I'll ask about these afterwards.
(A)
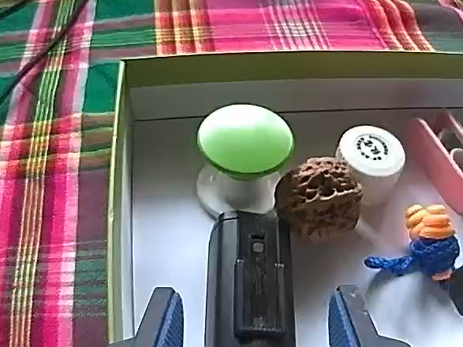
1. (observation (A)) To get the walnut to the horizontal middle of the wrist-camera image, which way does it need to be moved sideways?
left
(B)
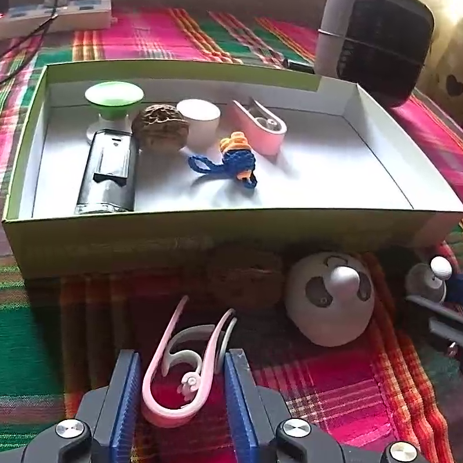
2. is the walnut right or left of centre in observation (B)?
left
